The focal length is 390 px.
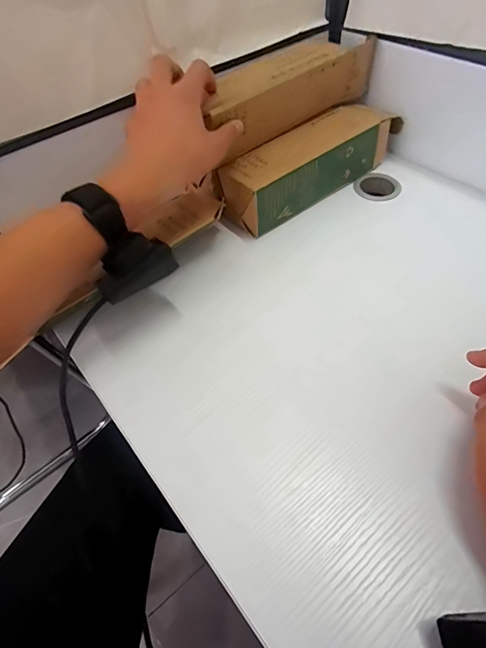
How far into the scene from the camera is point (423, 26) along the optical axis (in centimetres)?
53.7

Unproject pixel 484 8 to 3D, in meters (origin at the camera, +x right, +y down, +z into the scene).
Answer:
(0.318, -0.416, 0.519)

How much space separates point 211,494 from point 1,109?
40.6cm

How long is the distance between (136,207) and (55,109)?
0.143m

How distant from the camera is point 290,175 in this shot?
17.22 inches

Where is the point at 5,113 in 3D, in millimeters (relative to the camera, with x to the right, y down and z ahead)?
(-212, -188, 351)

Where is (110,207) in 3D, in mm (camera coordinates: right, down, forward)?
(-105, -93, 312)

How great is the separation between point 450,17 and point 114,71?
46.0cm

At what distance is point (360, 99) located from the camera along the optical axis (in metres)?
0.529

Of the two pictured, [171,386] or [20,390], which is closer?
[171,386]

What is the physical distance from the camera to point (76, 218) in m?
0.304

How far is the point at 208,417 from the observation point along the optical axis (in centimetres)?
41.6

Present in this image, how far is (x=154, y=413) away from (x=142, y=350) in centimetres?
6.7

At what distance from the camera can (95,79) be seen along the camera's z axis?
0.378 m

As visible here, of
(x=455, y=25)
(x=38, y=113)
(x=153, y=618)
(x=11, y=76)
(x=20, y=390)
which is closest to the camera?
(x=11, y=76)

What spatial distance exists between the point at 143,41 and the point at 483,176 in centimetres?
44.0

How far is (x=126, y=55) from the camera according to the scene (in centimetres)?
38.5

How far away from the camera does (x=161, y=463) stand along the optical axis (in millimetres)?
396

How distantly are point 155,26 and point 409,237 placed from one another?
377 millimetres

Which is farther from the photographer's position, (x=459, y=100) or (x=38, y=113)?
(x=459, y=100)

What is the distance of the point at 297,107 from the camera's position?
1.558 feet

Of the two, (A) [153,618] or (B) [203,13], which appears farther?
(A) [153,618]

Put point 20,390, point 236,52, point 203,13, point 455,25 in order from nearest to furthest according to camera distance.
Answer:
point 203,13 < point 236,52 < point 455,25 < point 20,390
